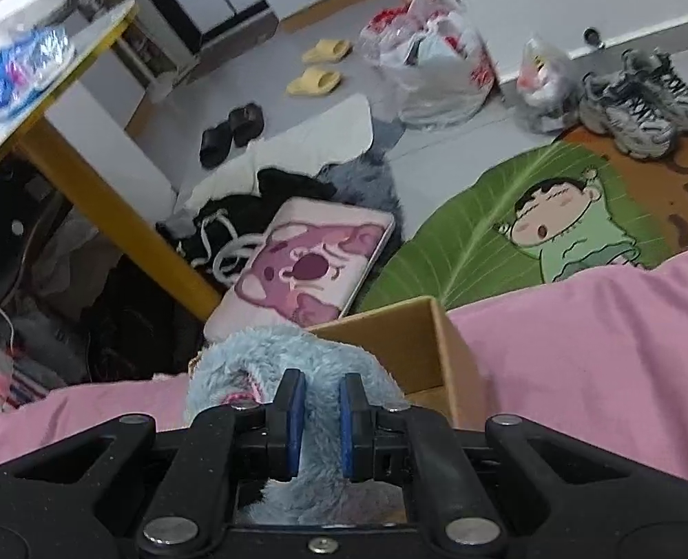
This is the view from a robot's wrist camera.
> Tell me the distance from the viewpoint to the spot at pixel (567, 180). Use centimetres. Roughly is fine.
97 centimetres
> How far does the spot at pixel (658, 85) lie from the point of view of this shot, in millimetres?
859 millimetres
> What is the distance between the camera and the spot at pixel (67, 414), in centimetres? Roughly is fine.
51 centimetres
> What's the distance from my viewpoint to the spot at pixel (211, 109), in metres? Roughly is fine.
2.12 metres
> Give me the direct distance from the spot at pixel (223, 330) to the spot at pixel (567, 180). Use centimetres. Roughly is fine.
77 centimetres
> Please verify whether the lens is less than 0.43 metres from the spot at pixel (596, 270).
yes
